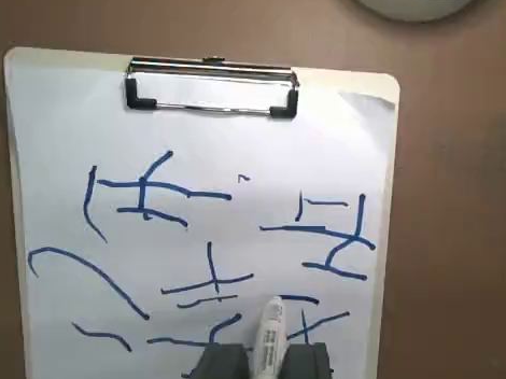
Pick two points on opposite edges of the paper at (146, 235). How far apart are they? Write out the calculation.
Physical size ≈ 22.0 cm
Endpoints: (18, 244), (386, 219)
Size in pixels = √((386 − 18)² + (244 − 219)²) = 369 px
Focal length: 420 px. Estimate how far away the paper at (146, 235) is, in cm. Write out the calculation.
Depth = focal length × physical size ÷ size in pixels = 420 × 22.0 ÷ 369 = 25.0 cm
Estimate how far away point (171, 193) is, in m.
0.244
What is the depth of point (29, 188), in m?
0.232
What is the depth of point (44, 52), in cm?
22.3
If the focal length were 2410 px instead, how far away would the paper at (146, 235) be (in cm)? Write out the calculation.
Depth = focal length × physical size ÷ size in pixels = 2410 × 22.0 ÷ 369 = 143.7 cm
